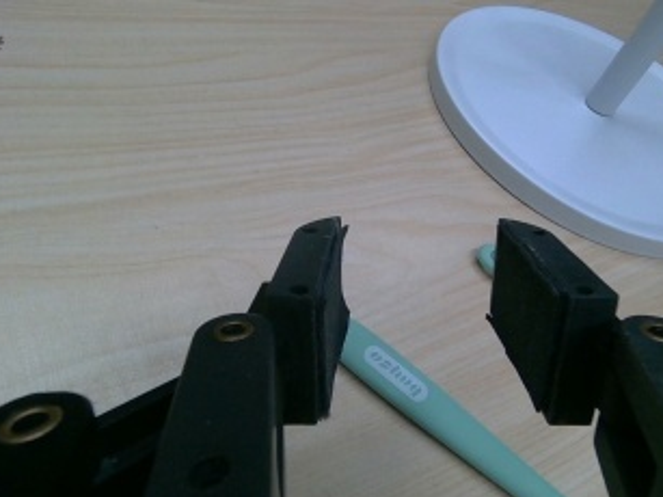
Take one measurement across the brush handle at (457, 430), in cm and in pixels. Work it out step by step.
True size ≈ 1.3 cm
Endpoints: (445, 446), (470, 415)
Size in pixels = sqrt((470 - 445)^2 + (446 - 415)^2) = 40 px
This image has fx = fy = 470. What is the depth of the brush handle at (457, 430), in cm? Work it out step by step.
Distance from the camera = focal length * true size / size in pixels = 470 * 1.3 / 40 = 15.3 cm
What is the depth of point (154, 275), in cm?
15.7
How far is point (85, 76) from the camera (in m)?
0.199
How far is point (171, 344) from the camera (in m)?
0.146
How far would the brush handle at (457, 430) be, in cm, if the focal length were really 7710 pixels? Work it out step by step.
Distance from the camera = focal length * true size / size in pixels = 7710 * 1.3 / 40 = 250.6 cm
